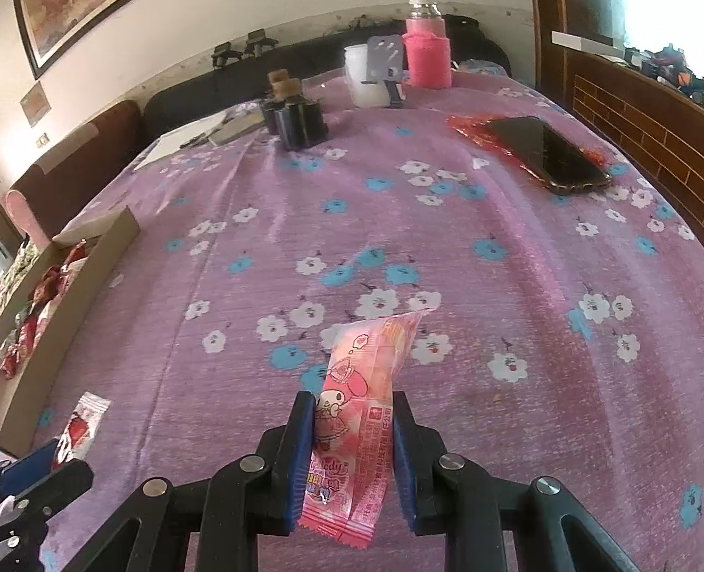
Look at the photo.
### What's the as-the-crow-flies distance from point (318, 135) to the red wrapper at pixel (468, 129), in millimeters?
174 mm

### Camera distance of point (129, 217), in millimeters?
311 mm

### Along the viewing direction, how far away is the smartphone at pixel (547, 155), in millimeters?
269 mm

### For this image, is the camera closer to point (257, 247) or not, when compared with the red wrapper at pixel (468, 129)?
Yes

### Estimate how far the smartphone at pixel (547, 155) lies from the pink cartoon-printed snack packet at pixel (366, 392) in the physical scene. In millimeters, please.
304 mm

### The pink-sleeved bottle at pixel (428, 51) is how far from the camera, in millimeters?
442 mm

